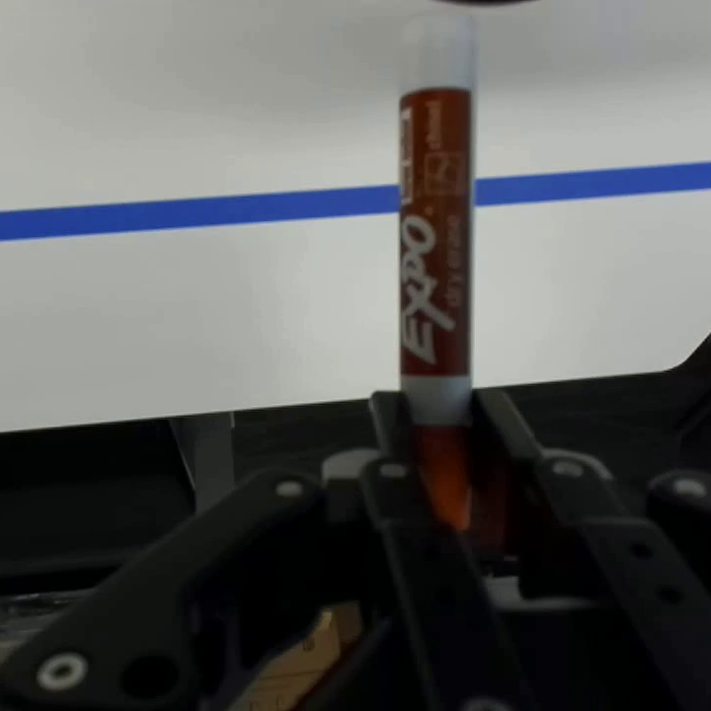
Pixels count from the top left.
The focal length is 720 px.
Tip to tip, the label at pixel (436, 126) measures about 63 millimetres.
In reality, the label at pixel (436, 126) is 16 millimetres wide.
From where the picture was taken, the label at pixel (436, 126) is about 158 millimetres away.
